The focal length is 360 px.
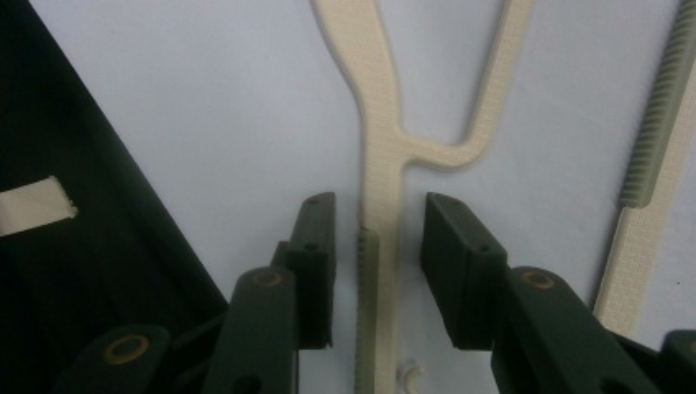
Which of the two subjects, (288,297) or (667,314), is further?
(667,314)

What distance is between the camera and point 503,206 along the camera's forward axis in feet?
0.36

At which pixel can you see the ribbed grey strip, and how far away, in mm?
[366, 296], 113 mm

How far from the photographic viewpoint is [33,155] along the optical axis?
0.569 feet

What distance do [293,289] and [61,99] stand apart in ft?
0.59

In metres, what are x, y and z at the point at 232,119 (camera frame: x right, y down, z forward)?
(-0.035, -0.024, 0.109)

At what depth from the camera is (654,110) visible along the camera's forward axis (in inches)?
4.23

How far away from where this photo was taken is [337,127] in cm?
10.9

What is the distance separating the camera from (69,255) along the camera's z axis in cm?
18.0

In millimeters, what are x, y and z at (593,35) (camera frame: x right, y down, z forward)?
(73, -48, 105)

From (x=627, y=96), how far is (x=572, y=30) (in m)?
0.03

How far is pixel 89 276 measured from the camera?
0.18 meters

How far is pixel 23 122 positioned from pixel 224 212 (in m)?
0.14

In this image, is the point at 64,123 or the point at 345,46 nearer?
the point at 345,46

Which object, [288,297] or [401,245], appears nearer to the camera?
[288,297]

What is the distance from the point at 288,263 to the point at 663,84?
122 millimetres

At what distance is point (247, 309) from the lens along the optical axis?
0.06m

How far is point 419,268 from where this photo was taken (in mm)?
113
